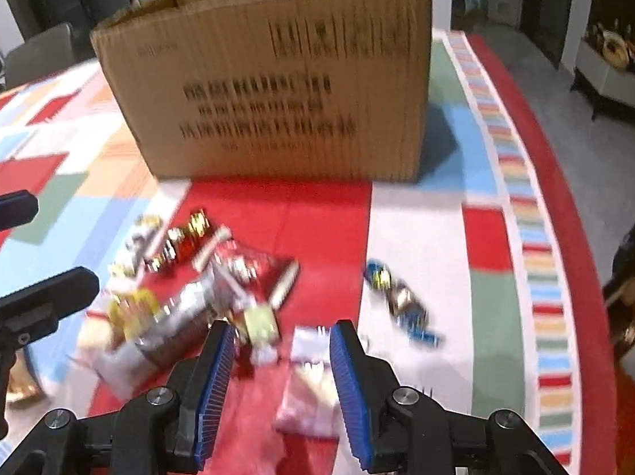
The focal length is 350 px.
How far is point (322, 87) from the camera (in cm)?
21.0
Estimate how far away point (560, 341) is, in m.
0.165
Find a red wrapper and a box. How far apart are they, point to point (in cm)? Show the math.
Red wrapper: at (268, 278), depth: about 22.0 cm
Box: at (274, 70), depth: about 20.6 cm
Gap across the image: about 13.2 cm
Depth gap = 22.0 - 20.6 = 1.4 cm
Distance = sqrt(gap across the image^2 + depth gap^2) = sqrt(13.2^2 + 1.4^2) = 13.3 cm
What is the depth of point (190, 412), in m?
0.075
